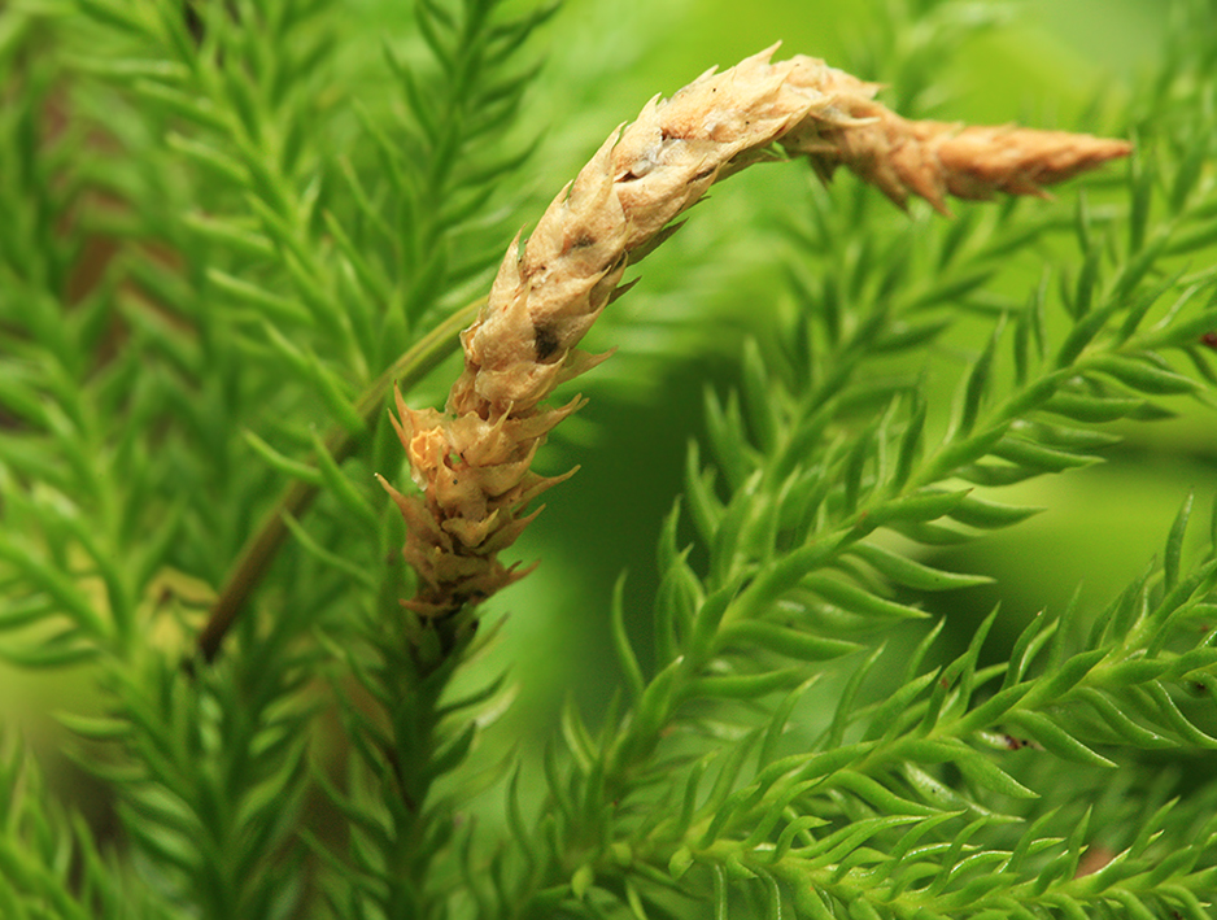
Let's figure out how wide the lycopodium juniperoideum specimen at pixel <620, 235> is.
around 0.004 metres
